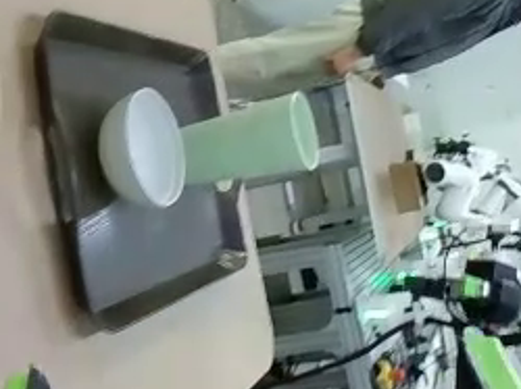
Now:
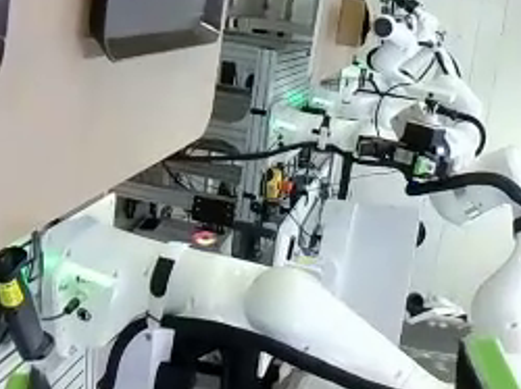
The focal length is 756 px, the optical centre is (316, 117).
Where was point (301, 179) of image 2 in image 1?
[415, 359]
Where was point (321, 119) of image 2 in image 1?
[410, 295]
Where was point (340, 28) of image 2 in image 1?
[398, 196]
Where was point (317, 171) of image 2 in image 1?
[429, 344]
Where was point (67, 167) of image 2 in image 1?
out of view
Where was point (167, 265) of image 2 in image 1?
out of view
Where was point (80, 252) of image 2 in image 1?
out of view
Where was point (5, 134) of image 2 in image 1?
out of view
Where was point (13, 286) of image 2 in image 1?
out of view
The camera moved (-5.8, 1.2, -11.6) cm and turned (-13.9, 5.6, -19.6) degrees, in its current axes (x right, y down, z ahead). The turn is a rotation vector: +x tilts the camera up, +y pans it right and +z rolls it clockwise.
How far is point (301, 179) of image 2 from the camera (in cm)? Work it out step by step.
Same point in image 1: (415, 359)
Lens distortion: too large to triangulate
Depth ~ 290.0 cm
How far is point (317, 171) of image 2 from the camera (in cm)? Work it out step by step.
Same point in image 1: (429, 344)
Lens distortion: too large to triangulate
Depth ~ 309.4 cm
